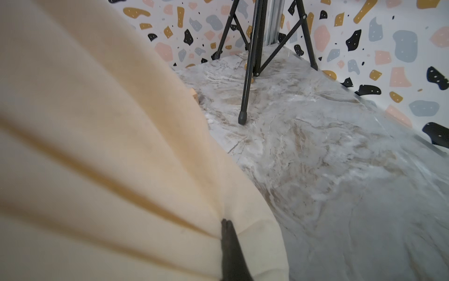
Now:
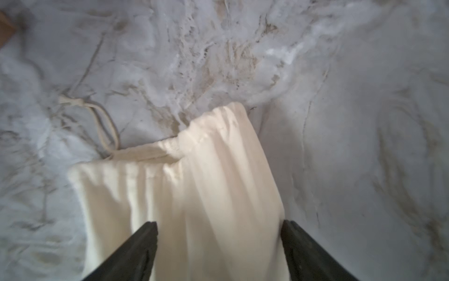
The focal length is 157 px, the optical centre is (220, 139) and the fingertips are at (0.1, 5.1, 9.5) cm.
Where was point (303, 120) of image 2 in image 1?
[348, 218]
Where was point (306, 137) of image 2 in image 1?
[351, 230]
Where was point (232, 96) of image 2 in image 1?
[302, 190]
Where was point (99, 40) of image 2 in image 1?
[236, 144]
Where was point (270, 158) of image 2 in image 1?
[326, 235]
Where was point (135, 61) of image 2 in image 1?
[251, 157]
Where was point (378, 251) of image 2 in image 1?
out of view
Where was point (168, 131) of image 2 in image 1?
[263, 196]
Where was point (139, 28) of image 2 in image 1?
[256, 144]
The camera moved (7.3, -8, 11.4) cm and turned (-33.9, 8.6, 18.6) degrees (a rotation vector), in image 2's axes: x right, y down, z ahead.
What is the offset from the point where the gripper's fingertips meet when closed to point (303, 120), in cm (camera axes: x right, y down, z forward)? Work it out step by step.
Same point in image 1: (348, 218)
Lens distortion: small, but non-square pixels can throw off triangulation
Depth: about 13.5 cm
Right of the camera = (x - centre x) * depth / focal length = (303 - 220) * 13.5 / 157 = 7.1 cm
Down from the camera = (y - centre y) * depth / focal length = (120 - 139) * 13.5 / 157 = -1.6 cm
Offset = (right, down, depth) - fingertips = (7.1, -1.6, 13.5) - (0.1, 5.1, 9.5) = (7.0, -6.7, 4.0) cm
Between the fingers? no
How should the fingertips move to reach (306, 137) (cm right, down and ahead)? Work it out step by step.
Same point in image 1: (351, 230)
Lens distortion: small, but non-square pixels can throw off triangulation
Depth: about 13.4 cm
Right of the camera = (x - centre x) * depth / focal length = (306 - 220) * 13.4 / 157 = 7.3 cm
Down from the camera = (y - centre y) * depth / focal length = (137 - 139) * 13.4 / 157 = -0.2 cm
Offset = (right, down, depth) - fingertips = (7.3, -0.2, 13.4) - (0.1, 5.1, 9.5) = (7.2, -5.3, 3.9) cm
Between the fingers? no
